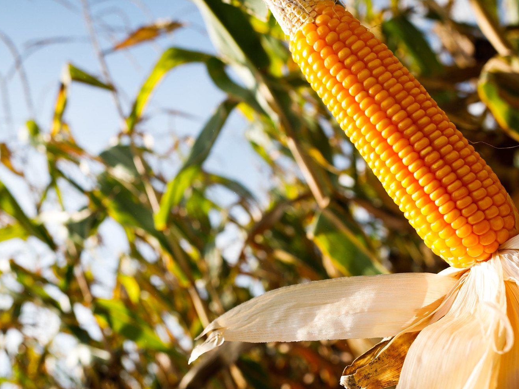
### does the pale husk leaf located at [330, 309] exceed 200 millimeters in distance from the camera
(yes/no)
Yes.

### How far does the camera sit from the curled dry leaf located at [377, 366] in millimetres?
316

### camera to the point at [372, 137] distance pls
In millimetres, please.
315

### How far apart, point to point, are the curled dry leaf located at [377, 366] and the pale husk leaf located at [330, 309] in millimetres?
49

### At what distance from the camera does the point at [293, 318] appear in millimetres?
313

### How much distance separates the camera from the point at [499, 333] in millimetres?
274

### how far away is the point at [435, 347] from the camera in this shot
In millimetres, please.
288

